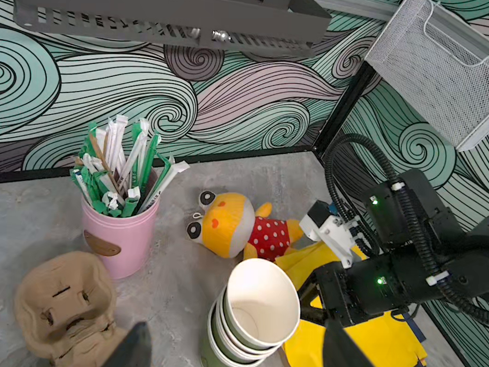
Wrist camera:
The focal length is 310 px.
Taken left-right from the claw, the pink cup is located 14 cm to the left.
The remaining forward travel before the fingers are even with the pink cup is 27 cm.
